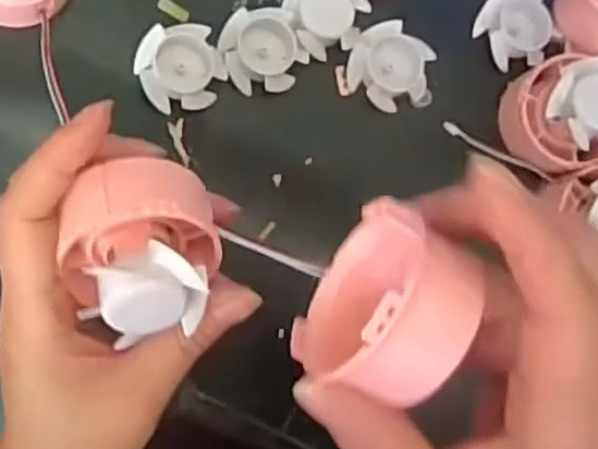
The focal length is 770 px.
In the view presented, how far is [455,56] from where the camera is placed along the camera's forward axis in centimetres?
39.8

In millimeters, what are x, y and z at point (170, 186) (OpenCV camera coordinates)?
(-42, -12, 246)

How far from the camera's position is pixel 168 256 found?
23.2cm

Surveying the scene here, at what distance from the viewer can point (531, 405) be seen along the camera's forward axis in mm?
213

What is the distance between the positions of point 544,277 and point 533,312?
0.39 inches

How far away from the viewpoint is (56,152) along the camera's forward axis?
226 mm

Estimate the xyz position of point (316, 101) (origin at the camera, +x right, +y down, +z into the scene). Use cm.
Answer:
(0.7, -5.9, 37.7)

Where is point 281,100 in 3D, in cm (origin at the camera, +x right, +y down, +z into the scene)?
(-0.9, -5.9, 37.0)

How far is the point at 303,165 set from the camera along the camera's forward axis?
0.37m

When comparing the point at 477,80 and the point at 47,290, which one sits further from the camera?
the point at 477,80

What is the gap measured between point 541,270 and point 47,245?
5.57 inches

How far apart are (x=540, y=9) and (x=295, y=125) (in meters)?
0.14

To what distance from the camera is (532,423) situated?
214mm

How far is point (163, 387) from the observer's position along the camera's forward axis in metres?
0.25

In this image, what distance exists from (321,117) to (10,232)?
18.6cm

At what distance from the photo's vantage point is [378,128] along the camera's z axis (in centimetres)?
38.6

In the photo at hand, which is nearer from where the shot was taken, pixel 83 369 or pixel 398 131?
pixel 83 369

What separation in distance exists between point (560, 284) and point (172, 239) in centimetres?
11.9

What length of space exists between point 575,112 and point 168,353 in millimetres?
226

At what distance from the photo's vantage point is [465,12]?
40.5cm
